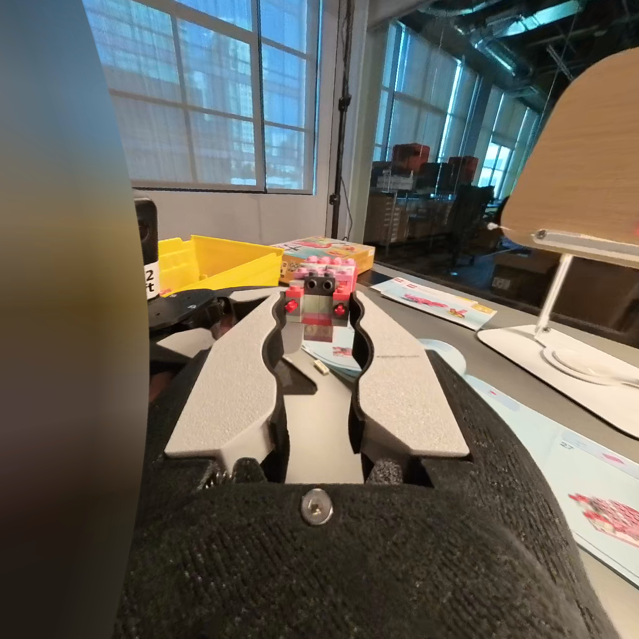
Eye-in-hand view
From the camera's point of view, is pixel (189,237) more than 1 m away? yes
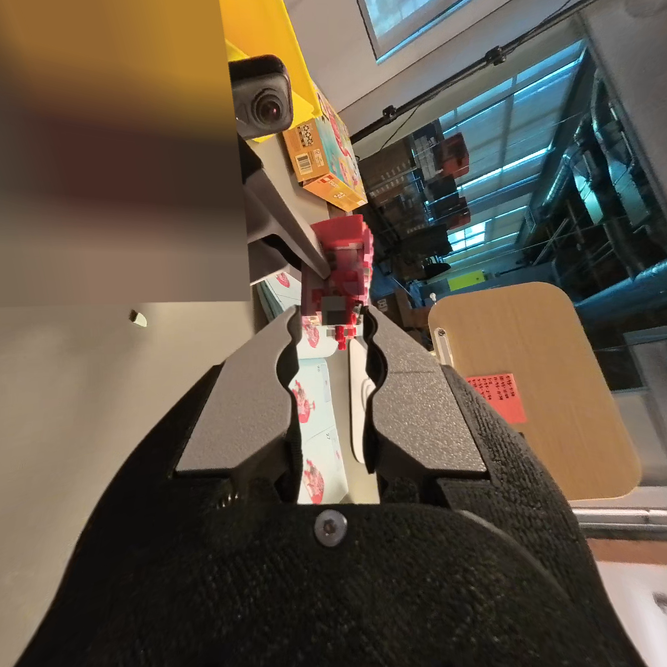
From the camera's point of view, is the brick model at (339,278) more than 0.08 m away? yes
